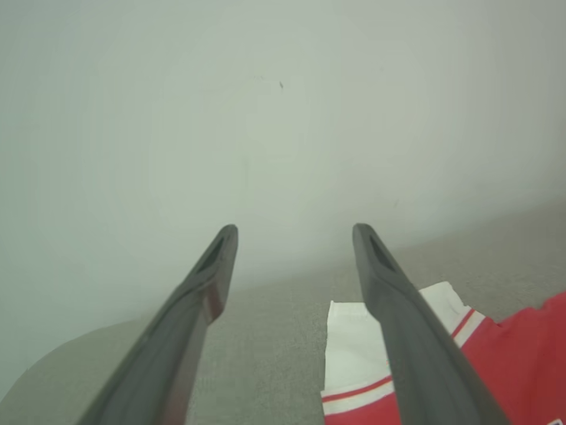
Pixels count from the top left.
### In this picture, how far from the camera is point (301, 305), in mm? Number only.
347

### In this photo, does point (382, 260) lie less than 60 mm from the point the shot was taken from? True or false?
false

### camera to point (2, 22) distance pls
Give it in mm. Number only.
371

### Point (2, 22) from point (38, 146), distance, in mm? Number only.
163

